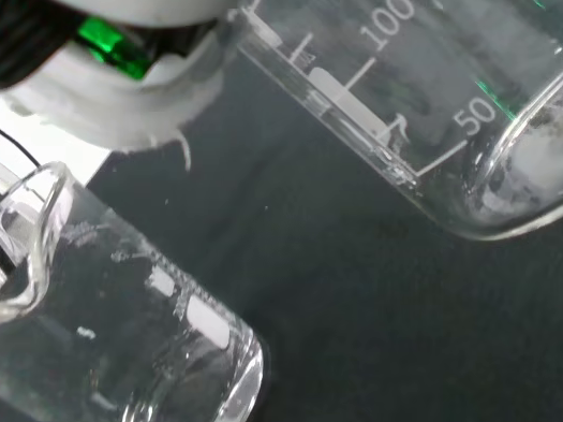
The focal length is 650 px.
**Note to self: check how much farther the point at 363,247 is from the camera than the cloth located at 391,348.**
Around 4.1 centimeters

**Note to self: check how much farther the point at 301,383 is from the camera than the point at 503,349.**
Around 4.2 centimeters

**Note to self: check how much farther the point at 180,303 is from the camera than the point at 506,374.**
Around 4.2 centimeters

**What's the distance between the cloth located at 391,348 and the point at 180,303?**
Around 7.0 centimeters

